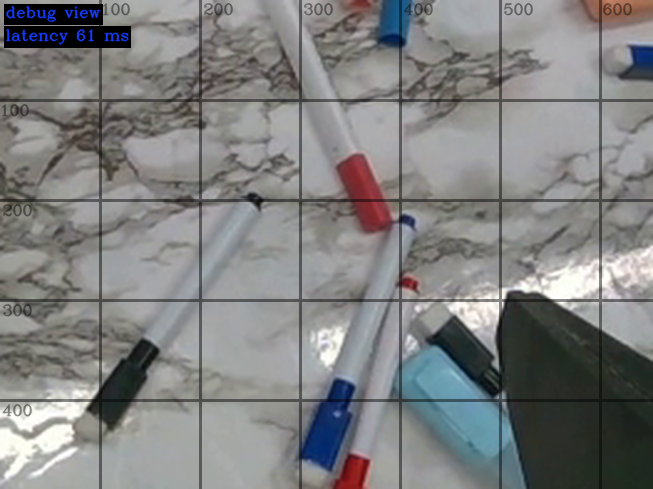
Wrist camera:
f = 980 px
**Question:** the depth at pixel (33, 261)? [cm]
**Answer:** Roughly 36.5 cm from the viewpoint.

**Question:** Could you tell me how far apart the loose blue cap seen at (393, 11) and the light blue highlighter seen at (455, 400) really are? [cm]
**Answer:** About 16.4 cm, straight-line.

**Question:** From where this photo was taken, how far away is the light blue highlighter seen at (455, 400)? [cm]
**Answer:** The camera is 36.5 cm from the light blue highlighter seen at (455, 400).

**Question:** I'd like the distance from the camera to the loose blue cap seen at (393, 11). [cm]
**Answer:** I'd estimate 41.2 cm.

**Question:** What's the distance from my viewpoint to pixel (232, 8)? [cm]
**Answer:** It's roughly 40.6 cm from the lens.

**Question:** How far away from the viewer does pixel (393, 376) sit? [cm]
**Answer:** Estimated at 37.2 cm.

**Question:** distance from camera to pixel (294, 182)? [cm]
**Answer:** I'd estimate 39.2 cm.

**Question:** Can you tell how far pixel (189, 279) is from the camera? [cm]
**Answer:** Approximately 37.0 cm.

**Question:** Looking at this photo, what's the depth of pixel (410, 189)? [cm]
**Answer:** It's roughly 40.1 cm from the lens.

